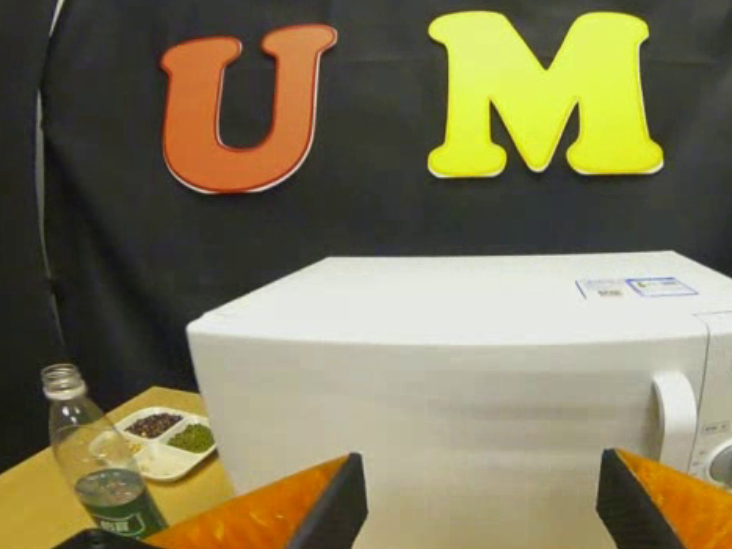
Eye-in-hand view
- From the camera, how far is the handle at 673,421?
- 21.4 cm
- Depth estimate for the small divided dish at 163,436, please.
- 57.2 cm
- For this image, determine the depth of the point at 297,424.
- 30.0 cm
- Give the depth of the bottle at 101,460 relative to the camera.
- 28.2 cm
